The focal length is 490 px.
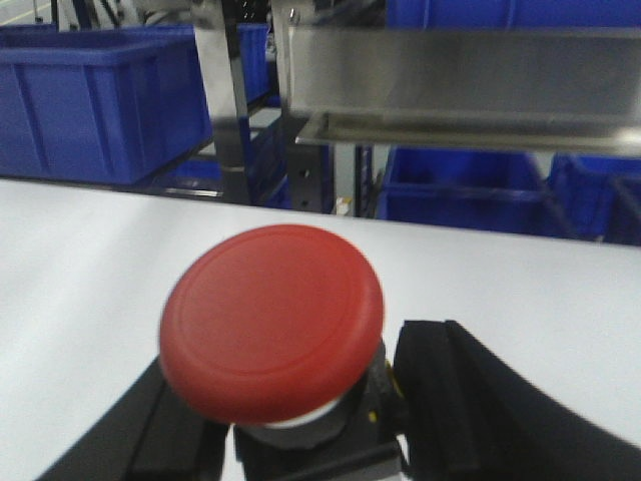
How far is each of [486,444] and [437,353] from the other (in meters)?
0.022

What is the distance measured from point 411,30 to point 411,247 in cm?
19.0

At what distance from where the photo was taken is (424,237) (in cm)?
47.6

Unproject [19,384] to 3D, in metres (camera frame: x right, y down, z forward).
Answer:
(-0.219, 0.117, 0.363)

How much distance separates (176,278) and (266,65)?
3.048ft

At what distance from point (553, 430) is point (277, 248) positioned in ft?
0.172

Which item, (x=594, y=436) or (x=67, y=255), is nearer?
(x=594, y=436)

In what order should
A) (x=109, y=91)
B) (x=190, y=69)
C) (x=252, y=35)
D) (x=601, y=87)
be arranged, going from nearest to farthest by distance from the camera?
(x=601, y=87) → (x=109, y=91) → (x=190, y=69) → (x=252, y=35)

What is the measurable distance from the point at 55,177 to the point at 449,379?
2.344ft

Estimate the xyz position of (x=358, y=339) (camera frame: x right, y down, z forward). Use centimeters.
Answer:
(0.6, 1.8, 7.8)

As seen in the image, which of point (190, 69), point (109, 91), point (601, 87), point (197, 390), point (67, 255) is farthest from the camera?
point (190, 69)

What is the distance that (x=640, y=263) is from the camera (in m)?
0.435

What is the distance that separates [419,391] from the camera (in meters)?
0.095

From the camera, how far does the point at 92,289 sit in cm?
43.9

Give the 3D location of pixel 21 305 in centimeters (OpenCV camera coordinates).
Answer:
(-25.6, 7.0, 42.8)

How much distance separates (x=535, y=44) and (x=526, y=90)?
3.6 cm

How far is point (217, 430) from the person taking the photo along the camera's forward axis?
88 millimetres

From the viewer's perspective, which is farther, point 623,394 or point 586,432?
point 623,394

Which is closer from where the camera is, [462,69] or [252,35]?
[462,69]

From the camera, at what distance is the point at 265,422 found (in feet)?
0.242

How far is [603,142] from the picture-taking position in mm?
443

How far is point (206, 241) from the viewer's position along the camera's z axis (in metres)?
0.490

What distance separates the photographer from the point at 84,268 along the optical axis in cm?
46.3
